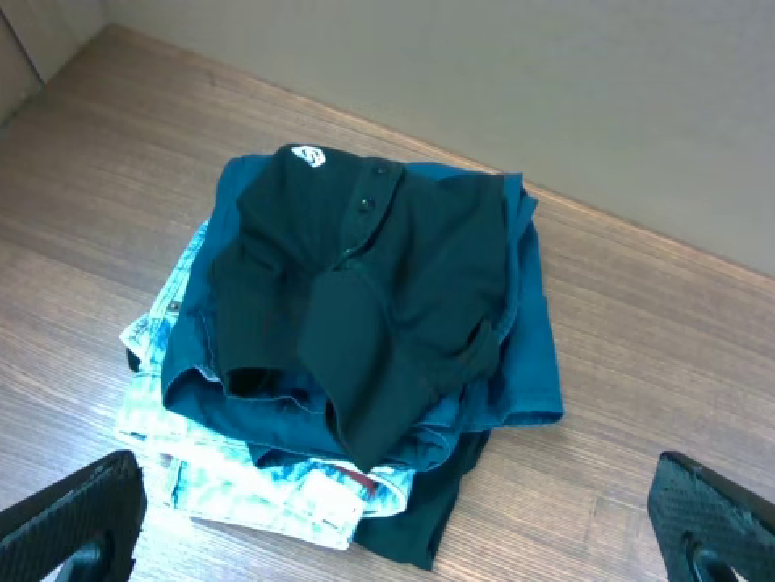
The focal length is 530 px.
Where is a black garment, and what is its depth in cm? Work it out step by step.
Pixel: (359, 274)
Endpoints: (214, 289), (493, 333)
Apparent size = √((493 − 214)² + (333 − 289)²) = 282 px
Real size ≈ 17.9 cm
Depth = focal length × real size ÷ apparent size = 530 × 17.9 ÷ 282 = 33.6 cm
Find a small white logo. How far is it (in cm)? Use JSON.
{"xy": [309, 152], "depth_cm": 37.9}
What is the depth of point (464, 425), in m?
0.36
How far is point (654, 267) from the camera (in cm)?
52.8
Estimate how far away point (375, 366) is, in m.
0.30
